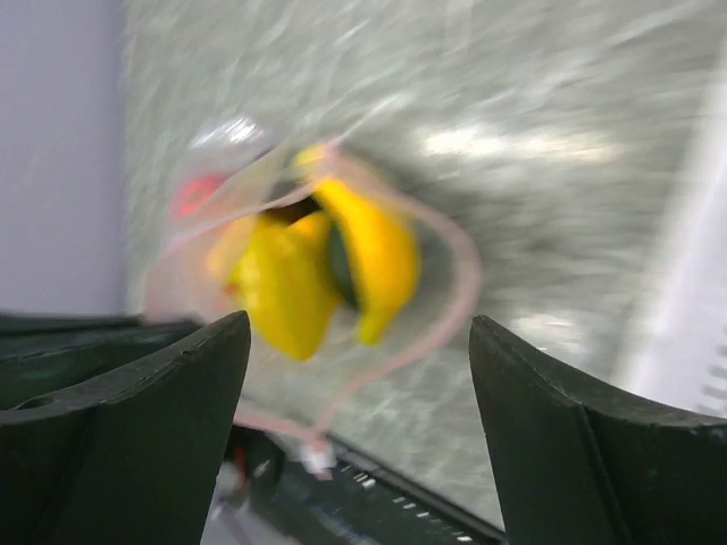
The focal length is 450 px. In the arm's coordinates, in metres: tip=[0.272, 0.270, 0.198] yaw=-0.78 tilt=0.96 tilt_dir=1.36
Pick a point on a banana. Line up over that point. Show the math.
Banana: at (382, 246)
Spot straight below the gripper: (539, 271)
Error right in the image ≈ -0.070 m
Error up in the image ≈ 0.018 m
Image right, in the arm's axes = (cos(yaw), sin(yaw)) = (cos(-0.78), sin(-0.78)) = (0.711, -0.703)
Image up, in the arm's axes = (-sin(yaw), cos(yaw)) = (0.703, 0.711)
Move = error right × image right + error up × image up = -0.070 × (0.711, -0.703) + 0.018 × (0.703, 0.711) = (-0.037, 0.062) m
Goal = tip + move = (0.272, 0.270) + (-0.037, 0.062) = (0.235, 0.332) m
Distance to move = √((-0.037)² + 0.062²) = 0.072 m
Lined up already (within 0.02 m)? 0.072 ≥ 0.02, so no
